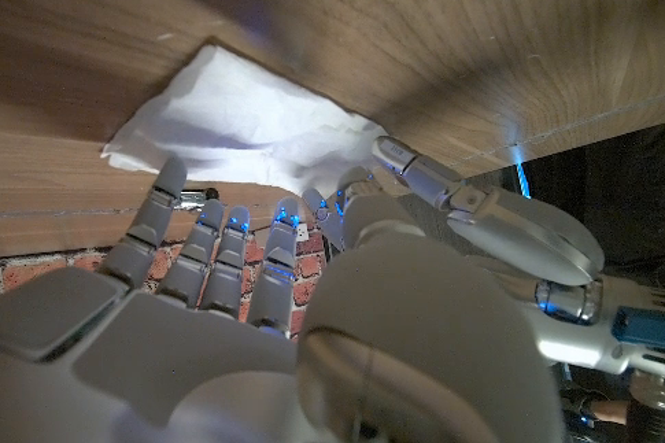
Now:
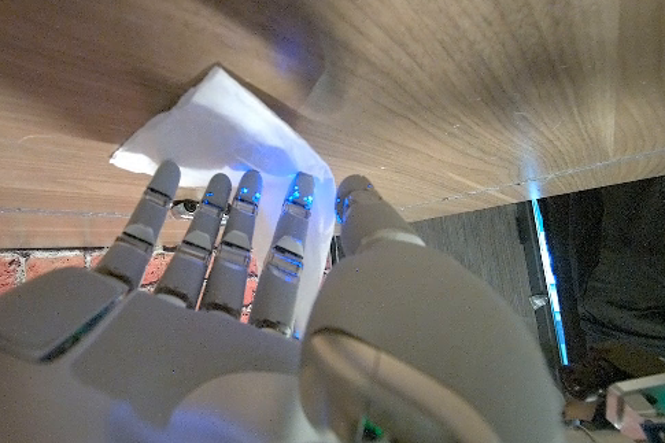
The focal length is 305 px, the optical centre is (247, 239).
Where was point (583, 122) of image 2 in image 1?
[596, 64]
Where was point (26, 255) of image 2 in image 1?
[2, 264]
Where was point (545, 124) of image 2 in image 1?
[556, 69]
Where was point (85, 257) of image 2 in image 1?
[67, 260]
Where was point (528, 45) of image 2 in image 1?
out of view
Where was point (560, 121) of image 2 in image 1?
[573, 65]
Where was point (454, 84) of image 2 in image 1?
[470, 20]
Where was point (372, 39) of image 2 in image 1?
out of view
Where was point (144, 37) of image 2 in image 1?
out of view
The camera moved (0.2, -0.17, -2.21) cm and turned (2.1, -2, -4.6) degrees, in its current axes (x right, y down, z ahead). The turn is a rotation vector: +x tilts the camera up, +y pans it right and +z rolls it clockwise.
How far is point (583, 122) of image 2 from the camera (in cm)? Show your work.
In image 1: (596, 64)
Lens distortion: small, but non-square pixels can throw off triangulation
Estimated depth ≈ 20.6 cm
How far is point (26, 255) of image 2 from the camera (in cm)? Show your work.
In image 1: (2, 264)
Lens distortion: small
With the camera's turn undone = (2, 264) rotated by (-2.1, 2, 4.6) degrees = (17, 256)
Shift in x = 17 − 26 = -9 px, too small to triangulate
Estimated depth ≈ 49.9 cm
